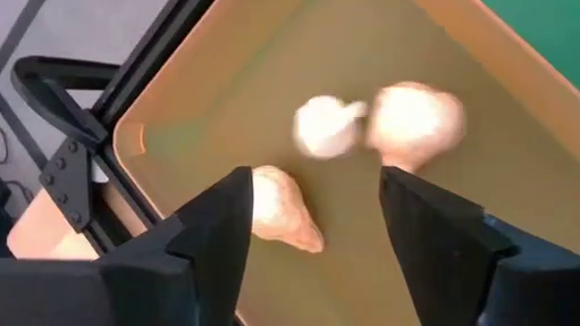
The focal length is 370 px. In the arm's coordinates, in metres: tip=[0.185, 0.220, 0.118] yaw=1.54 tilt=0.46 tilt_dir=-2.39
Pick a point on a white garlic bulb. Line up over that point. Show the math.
White garlic bulb: at (325, 133)
Going straight down, the gripper lands at: (366, 150)
Gap right in the image: about -0.020 m
Gap up in the image: about 0.011 m
Image right, in the arm's axes = (cos(yaw), sin(yaw)) = (cos(1.54), sin(1.54)) = (0.031, 1.000)
Image up, in the arm's axes = (-sin(yaw), cos(yaw)) = (-1.000, 0.031)
Move = gap right * image right + gap up * image up = -0.020 * (0.031, 1.000) + 0.011 * (-1.000, 0.031) = (-0.012, -0.020) m
Goal = tip + move = (0.185, 0.220) + (-0.012, -0.020) = (0.173, 0.200) m
Length of the move = sqrt((-0.012)^2 + (-0.020)^2) = 0.023 m
Lined up before the move (within 0.02 m)? 0.023 >= 0.02, so no
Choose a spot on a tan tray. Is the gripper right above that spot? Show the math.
Tan tray: at (341, 18)
Going straight down, the gripper lands at: (366, 150)
Gap right in the image: about -0.014 m
Gap up in the image: about 0.080 m
Image right, in the arm's axes = (cos(yaw), sin(yaw)) = (cos(1.54), sin(1.54)) = (0.031, 1.000)
Image up, in the arm's axes = (-sin(yaw), cos(yaw)) = (-1.000, 0.031)
Move = gap right * image right + gap up * image up = -0.014 * (0.031, 1.000) + 0.080 * (-1.000, 0.031) = (-0.080, -0.012) m
Goal = tip + move = (0.185, 0.220) + (-0.080, -0.012) = (0.105, 0.208) m
Length of the move = sqrt((-0.080)^2 + (-0.012)^2) = 0.081 m
Lined up (within 0.02 m)? 0.081 >= 0.02, so no
